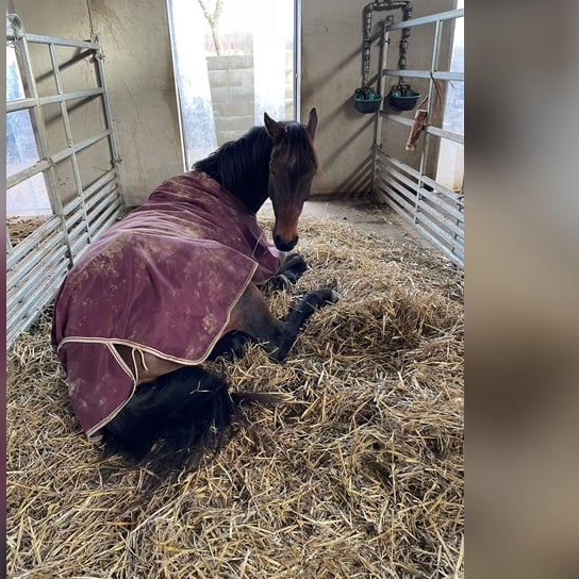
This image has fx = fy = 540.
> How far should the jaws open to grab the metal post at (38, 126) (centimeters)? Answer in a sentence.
To fit around the metal post at (38, 126), the fingers should spread 5.8 cm.
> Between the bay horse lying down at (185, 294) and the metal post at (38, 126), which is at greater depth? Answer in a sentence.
For the bay horse lying down at (185, 294) versus the metal post at (38, 126), the deeper object is the metal post.
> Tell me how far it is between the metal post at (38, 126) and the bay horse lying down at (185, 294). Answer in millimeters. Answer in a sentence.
Measured point to point, the metal post at (38, 126) and the bay horse lying down at (185, 294) are 2020 mm apart.
